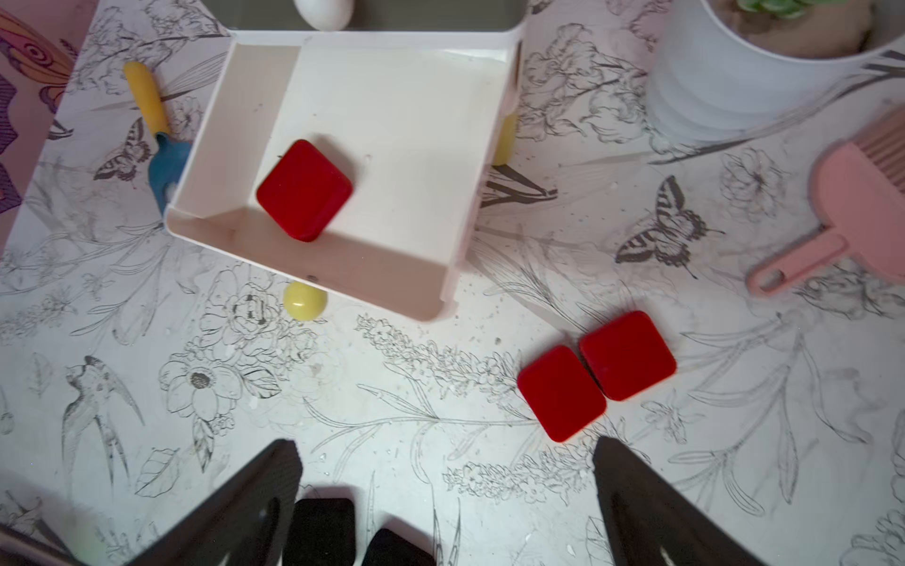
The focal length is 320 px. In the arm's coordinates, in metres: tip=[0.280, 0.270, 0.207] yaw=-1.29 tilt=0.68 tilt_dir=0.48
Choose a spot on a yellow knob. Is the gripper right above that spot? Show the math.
Yellow knob: at (303, 297)
Spot straight below the gripper: (482, 385)
Error right in the image: about -0.113 m
Error up in the image: about 0.061 m
Image right, in the arm's axes = (cos(yaw), sin(yaw)) = (cos(-1.29), sin(-1.29)) = (0.277, -0.961)
Image up, in the arm's axes = (-sin(yaw), cos(yaw)) = (0.961, 0.277)
Move = error right * image right + error up * image up = -0.113 * (0.277, -0.961) + 0.061 * (0.961, 0.277) = (0.027, 0.125) m
Target = tip + move = (0.280, 0.270) + (0.027, 0.125) = (0.307, 0.395) m
Length of the move = sqrt(0.027^2 + 0.125^2) = 0.128 m
Lined up (within 0.02 m)? 0.128 >= 0.02, so no
